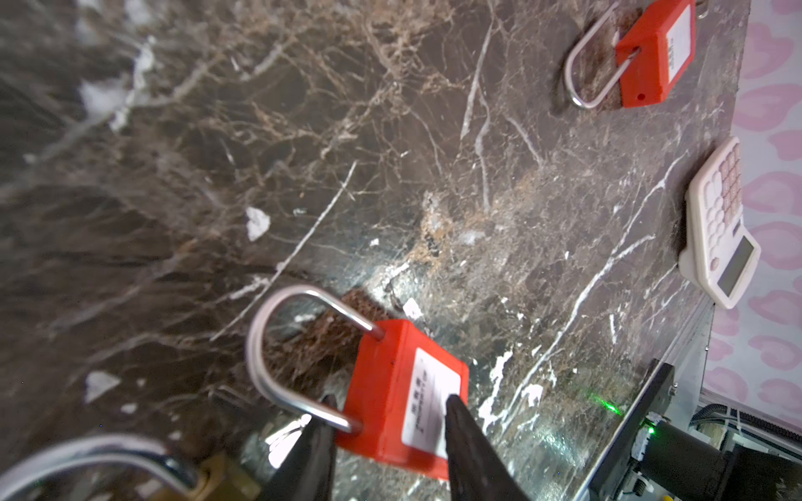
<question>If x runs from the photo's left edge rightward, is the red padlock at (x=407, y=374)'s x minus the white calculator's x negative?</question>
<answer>yes</answer>
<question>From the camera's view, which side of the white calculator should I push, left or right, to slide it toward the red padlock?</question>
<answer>right</answer>
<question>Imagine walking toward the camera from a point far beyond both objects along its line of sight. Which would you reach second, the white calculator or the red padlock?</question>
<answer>the red padlock</answer>
